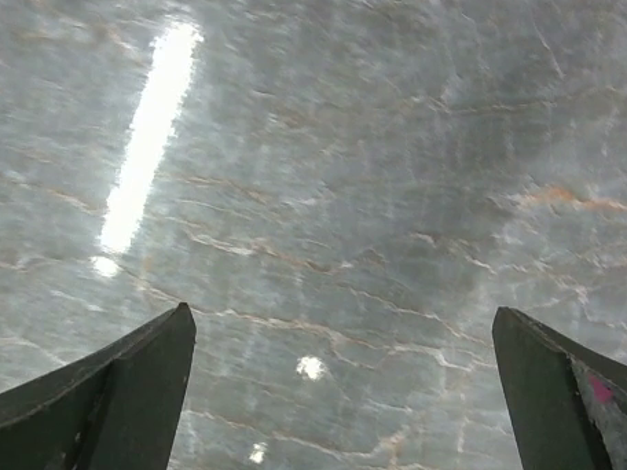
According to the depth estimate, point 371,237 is 276 mm from the camera.
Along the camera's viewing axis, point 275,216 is 279 mm out.
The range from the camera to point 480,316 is 279 mm.
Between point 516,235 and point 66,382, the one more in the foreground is point 66,382.
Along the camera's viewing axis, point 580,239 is 262 mm out.
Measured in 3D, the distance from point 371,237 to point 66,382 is 196 mm.
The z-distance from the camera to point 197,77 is 266 mm.
